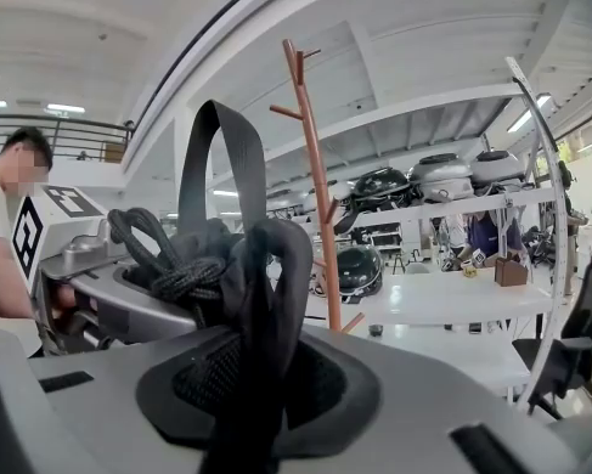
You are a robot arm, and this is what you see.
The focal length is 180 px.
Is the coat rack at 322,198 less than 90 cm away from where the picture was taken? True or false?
true
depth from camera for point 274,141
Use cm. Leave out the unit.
290
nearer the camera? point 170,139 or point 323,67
point 323,67
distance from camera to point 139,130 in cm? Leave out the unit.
175
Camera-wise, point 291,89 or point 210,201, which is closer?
point 210,201
